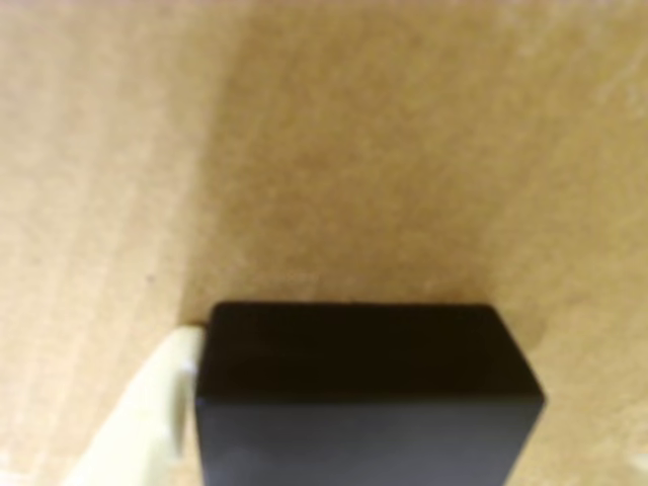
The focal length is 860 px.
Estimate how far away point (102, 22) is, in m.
0.085
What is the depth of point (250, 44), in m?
0.088
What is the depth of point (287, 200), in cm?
9.9
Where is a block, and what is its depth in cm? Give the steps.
Pixel: (365, 394)
Opposite edges: (196, 394), (543, 394)
Span in pixels = 543 − 196 = 347 px
Physical span ≈ 3.9 cm
Depth = focal length × physical span / span in pixels = 860 × 3.9 / 347 = 9.7 cm
